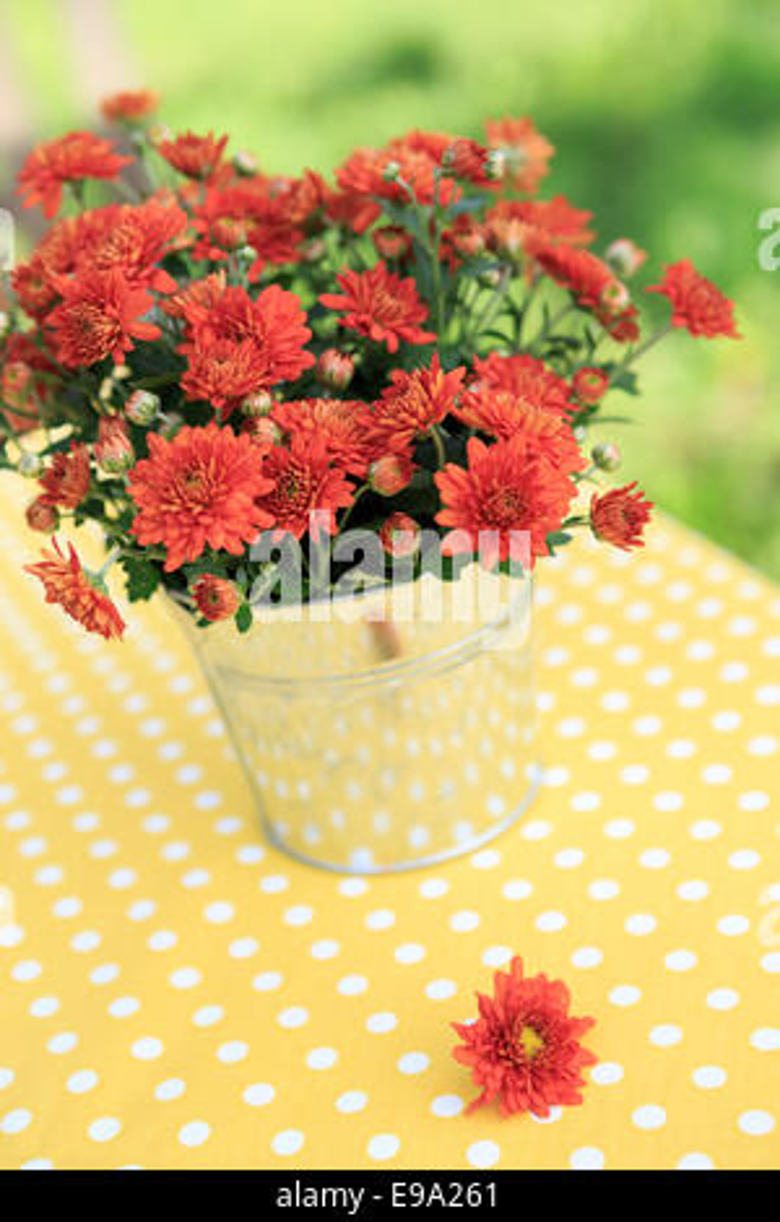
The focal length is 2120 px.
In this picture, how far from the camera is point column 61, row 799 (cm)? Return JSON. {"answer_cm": 81.8}
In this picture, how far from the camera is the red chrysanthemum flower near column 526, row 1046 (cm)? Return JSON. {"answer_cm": 64.4}
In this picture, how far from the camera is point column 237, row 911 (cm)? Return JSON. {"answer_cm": 74.4}
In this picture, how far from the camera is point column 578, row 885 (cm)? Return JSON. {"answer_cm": 72.2}
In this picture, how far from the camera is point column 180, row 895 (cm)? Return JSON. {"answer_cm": 75.5}
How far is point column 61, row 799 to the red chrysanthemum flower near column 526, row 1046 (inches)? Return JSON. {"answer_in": 9.8}
